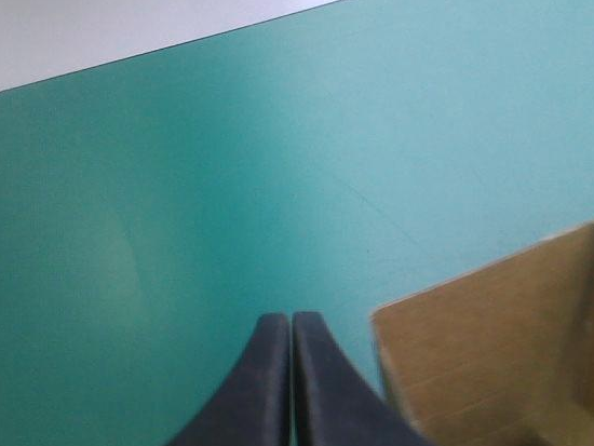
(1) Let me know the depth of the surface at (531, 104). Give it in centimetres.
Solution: around 48.4 centimetres
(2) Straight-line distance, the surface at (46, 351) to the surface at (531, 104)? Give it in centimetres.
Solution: around 47.4 centimetres
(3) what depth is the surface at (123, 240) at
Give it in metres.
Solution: around 0.490 metres
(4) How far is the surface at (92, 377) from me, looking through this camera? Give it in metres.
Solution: around 0.439 metres
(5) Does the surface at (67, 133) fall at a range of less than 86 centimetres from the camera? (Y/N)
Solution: Y
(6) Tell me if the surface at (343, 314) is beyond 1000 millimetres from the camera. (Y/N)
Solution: N
